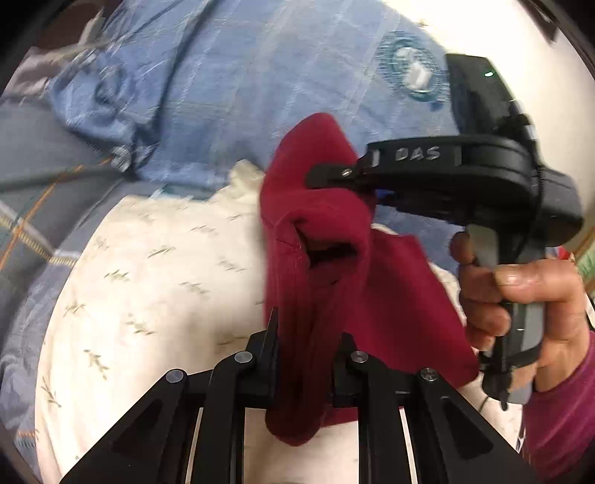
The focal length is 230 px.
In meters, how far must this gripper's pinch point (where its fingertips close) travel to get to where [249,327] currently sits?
0.074

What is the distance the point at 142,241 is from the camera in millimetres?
189

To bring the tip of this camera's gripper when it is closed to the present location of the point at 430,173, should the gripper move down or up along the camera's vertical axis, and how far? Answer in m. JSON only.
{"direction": "up", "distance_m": 0.060}

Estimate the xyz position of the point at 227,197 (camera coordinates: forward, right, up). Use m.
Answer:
(0.287, -0.097, 0.074)

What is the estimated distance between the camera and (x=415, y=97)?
268mm

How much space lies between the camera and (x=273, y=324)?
0.098 metres

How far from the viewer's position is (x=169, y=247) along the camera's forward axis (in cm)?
20.1

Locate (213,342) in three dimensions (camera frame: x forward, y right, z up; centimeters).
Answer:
(15.9, -6.8, -6.9)

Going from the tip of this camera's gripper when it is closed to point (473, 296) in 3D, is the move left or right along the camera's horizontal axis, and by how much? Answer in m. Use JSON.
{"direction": "right", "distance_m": 0.086}

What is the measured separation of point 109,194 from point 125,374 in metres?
0.235

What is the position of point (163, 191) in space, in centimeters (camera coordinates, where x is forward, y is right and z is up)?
(27.3, -19.5, 8.8)

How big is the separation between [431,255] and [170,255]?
1.466 ft

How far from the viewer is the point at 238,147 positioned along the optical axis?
259 millimetres

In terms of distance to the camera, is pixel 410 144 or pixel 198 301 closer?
pixel 410 144

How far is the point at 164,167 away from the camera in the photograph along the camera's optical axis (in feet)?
0.847

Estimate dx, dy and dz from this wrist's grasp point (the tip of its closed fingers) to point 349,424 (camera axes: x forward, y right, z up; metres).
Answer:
(0.015, 0.040, -0.104)

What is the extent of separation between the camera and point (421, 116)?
0.934 ft

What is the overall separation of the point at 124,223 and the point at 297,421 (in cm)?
25.1

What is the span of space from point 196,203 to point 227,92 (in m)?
0.151

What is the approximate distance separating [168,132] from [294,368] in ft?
1.000

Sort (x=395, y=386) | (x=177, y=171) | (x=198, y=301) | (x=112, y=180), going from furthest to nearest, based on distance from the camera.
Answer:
(x=177, y=171), (x=112, y=180), (x=198, y=301), (x=395, y=386)

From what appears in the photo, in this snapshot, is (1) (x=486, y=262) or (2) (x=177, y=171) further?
(2) (x=177, y=171)

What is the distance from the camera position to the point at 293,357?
0.283ft

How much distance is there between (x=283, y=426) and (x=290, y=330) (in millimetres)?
48

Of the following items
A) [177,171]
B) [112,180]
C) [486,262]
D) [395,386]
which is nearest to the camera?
[395,386]

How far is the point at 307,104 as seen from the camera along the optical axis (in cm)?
25.6

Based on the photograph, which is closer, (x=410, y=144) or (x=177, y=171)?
(x=410, y=144)
